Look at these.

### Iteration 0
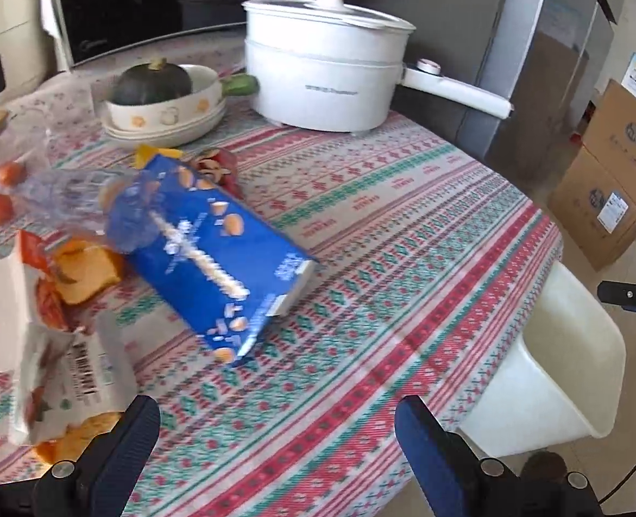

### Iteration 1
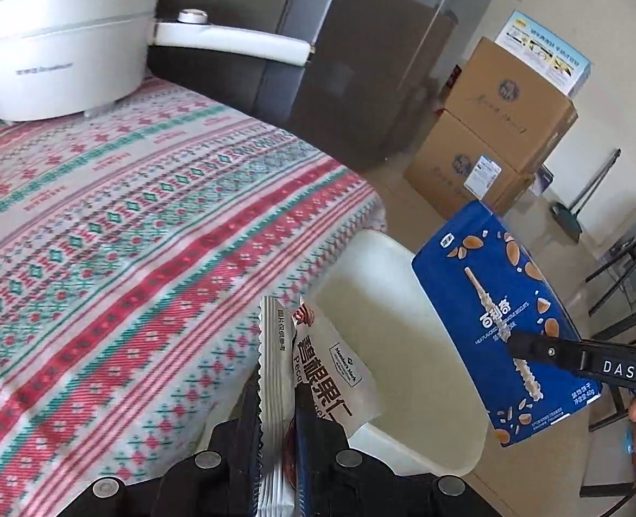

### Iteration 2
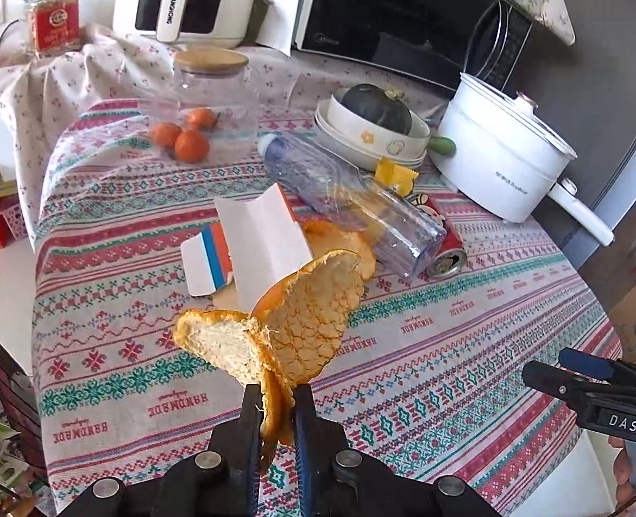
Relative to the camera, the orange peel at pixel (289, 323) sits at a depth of 11.8 cm.
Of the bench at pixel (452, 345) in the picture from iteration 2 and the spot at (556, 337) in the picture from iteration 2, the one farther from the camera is the spot at (556, 337) in the picture from iteration 2.
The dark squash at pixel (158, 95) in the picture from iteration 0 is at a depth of 32.0 cm.
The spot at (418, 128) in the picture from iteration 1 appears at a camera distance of 122.1 cm.
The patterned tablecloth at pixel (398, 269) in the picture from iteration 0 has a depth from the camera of 29.7 cm.
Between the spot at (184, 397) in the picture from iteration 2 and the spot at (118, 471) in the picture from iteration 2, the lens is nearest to the spot at (118, 471) in the picture from iteration 2.
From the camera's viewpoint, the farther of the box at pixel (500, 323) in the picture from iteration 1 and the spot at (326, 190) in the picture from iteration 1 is the spot at (326, 190) in the picture from iteration 1.
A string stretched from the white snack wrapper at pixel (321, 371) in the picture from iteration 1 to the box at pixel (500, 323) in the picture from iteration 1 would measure 13.5 cm.
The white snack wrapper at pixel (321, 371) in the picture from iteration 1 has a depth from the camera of 13.8 cm.
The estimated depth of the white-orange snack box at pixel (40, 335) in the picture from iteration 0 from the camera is 12.8 cm.
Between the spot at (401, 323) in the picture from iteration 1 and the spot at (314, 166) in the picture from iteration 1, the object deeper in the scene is the spot at (401, 323) in the picture from iteration 1.
